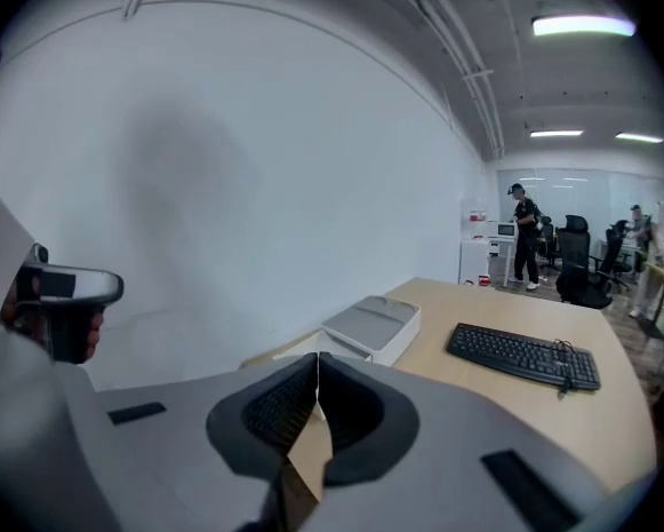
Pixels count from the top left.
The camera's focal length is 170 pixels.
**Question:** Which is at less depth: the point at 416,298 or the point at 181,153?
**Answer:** point at 181,153

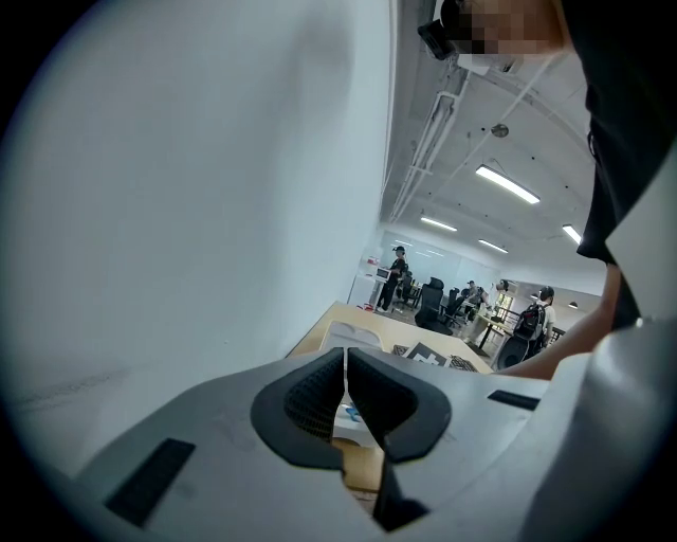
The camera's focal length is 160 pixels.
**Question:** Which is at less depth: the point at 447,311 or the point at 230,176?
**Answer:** point at 230,176

